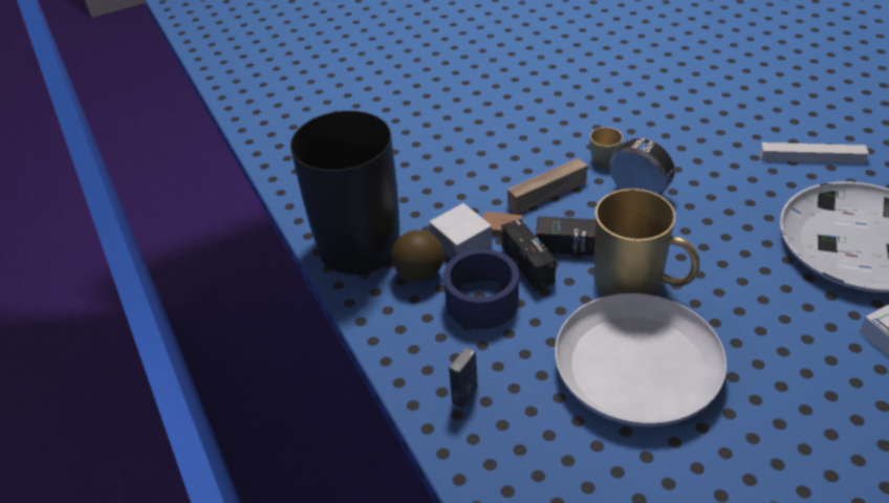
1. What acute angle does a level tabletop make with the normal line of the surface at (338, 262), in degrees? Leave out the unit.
5
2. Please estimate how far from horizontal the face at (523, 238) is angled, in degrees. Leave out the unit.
0
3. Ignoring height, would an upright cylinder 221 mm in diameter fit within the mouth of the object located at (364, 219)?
No.
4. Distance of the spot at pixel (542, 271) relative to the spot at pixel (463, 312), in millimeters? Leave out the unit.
114
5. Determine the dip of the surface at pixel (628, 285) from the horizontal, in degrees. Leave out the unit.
88
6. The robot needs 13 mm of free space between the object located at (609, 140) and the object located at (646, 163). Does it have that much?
Yes.
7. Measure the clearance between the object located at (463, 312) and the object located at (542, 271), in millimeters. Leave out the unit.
21
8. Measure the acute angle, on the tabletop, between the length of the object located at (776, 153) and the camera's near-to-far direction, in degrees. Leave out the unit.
79
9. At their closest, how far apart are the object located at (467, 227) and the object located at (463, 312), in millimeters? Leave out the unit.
28
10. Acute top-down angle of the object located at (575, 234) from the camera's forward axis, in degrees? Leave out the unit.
78
